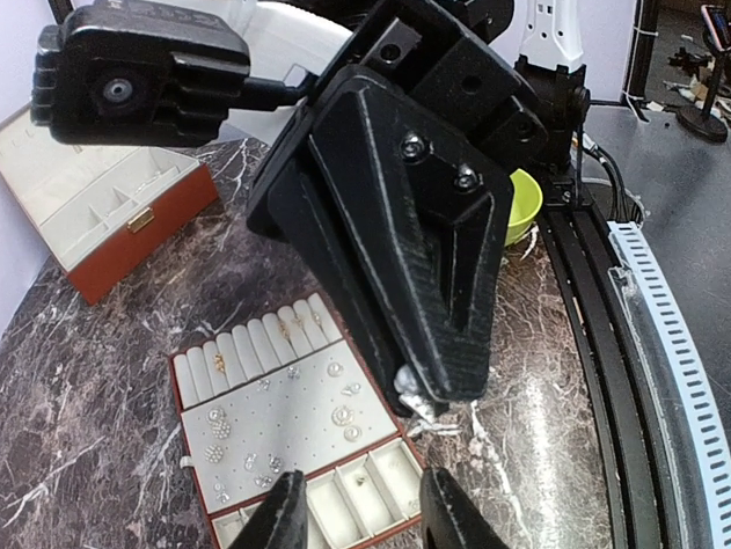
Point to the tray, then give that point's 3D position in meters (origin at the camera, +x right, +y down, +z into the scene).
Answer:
[181, 394], at (-0.153, 0.100, 0.297)

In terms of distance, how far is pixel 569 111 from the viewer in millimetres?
377

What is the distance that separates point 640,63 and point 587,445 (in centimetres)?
65.5

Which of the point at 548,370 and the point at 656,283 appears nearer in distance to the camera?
the point at 548,370

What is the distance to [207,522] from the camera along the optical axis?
0.223 metres

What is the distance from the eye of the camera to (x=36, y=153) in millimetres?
430

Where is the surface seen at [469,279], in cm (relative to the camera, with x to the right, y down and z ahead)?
(2.7, 0.1, 10.0)

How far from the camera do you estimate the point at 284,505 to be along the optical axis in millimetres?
73

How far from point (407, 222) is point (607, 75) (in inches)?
29.10

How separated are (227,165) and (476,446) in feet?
1.709

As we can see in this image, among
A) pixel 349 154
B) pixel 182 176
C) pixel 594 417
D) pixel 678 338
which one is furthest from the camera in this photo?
pixel 182 176

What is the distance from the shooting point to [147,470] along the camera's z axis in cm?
27.1

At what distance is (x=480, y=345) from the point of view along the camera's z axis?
90 millimetres

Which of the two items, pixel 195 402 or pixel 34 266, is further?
pixel 34 266

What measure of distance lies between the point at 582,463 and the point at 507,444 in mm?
61

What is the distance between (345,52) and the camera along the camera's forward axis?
10.4 centimetres

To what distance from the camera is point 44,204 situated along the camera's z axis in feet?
1.502

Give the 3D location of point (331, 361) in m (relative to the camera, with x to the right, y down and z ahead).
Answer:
(-0.026, 0.068, 0.303)
